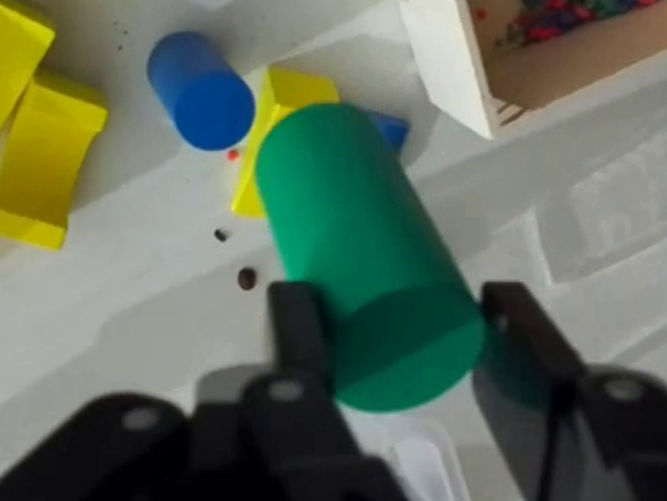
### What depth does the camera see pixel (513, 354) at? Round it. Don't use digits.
Sixteen centimetres.

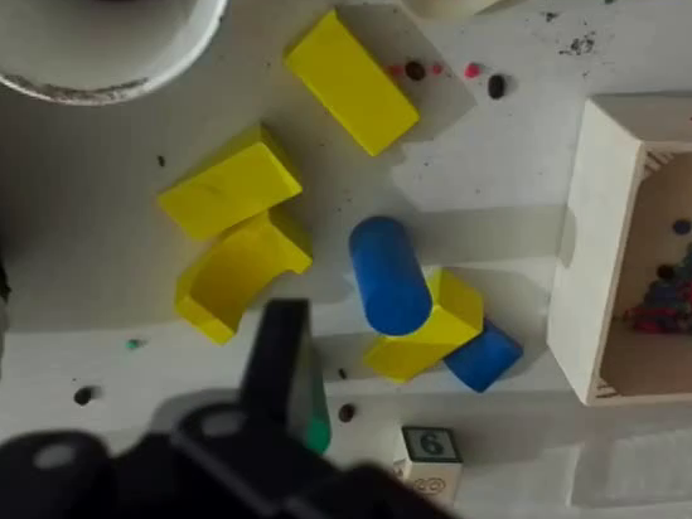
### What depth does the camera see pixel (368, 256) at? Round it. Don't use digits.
Forty-one centimetres.

